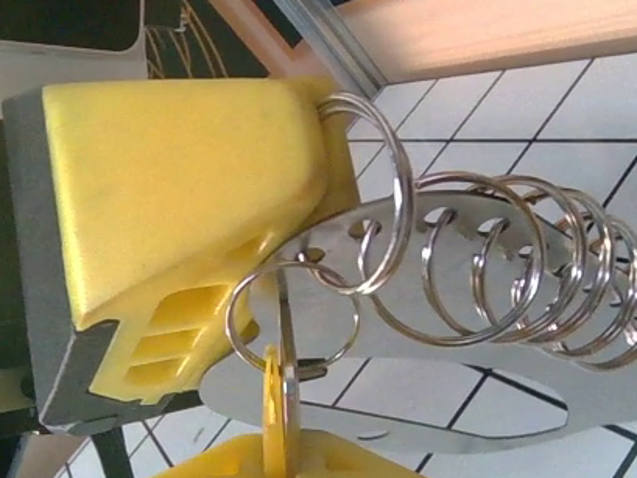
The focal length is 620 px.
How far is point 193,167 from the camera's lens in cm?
7.5

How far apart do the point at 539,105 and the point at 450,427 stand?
1.018 ft

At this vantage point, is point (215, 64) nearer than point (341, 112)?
No

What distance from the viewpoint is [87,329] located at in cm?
7.8

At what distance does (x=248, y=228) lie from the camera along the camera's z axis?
0.242 ft

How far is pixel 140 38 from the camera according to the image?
15.1 centimetres

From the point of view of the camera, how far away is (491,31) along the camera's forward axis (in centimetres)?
64.0

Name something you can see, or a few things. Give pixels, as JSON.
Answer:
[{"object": "yellow-headed key", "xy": [273, 408]}]

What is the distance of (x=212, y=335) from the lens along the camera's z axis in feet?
0.317

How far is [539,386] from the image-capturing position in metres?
0.364

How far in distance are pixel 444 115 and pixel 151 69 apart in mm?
340

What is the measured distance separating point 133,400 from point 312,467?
4.3 centimetres

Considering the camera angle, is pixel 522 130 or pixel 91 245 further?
pixel 522 130

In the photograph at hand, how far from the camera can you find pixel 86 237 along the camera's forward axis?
0.247 ft

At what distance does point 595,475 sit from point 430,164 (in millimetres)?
351

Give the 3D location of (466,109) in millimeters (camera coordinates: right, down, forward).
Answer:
(147, -130, 630)

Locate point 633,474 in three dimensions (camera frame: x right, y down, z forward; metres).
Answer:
(0.148, 0.111, 0.301)
